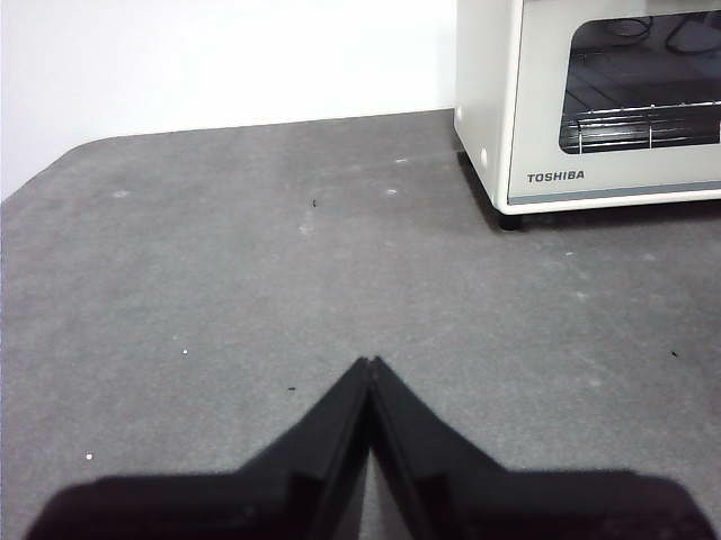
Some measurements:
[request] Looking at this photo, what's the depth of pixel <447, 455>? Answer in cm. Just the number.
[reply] 8.3
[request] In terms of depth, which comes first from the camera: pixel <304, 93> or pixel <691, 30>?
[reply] pixel <691, 30>
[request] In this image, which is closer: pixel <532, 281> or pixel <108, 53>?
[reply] pixel <532, 281>
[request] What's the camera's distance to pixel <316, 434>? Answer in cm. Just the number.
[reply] 9.0
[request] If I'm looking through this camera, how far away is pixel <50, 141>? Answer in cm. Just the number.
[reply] 68.8
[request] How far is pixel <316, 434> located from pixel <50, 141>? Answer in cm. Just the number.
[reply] 75.7
